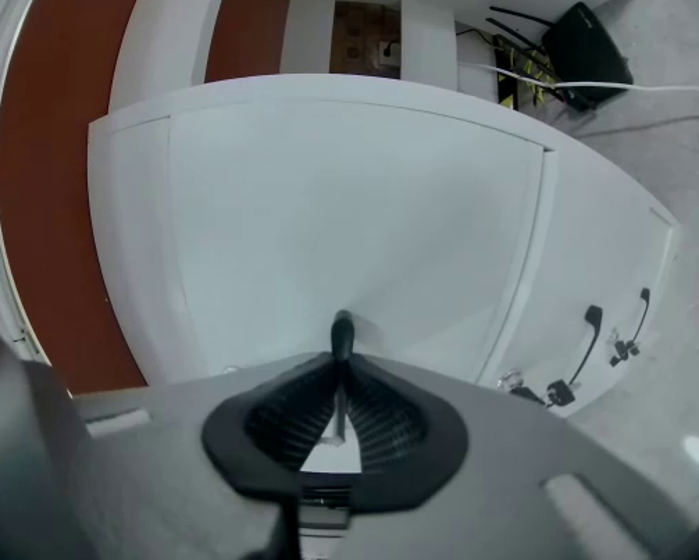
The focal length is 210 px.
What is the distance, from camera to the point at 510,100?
0.421 meters

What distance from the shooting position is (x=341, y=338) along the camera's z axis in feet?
0.355

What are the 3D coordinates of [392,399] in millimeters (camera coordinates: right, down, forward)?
(16, 45, 74)

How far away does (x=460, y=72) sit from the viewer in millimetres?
407

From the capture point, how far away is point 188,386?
0.062 m

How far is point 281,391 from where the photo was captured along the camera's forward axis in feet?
0.241

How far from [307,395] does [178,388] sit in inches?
2.03

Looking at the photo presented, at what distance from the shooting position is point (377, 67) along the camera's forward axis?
1.428 feet

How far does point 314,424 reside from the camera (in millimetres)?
94

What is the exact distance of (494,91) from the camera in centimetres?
42.3

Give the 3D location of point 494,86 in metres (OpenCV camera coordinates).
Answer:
(0.468, -0.586, 0.417)

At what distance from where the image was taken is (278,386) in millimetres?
75

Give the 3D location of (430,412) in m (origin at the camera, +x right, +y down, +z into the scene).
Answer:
(0.025, 0.042, 0.060)
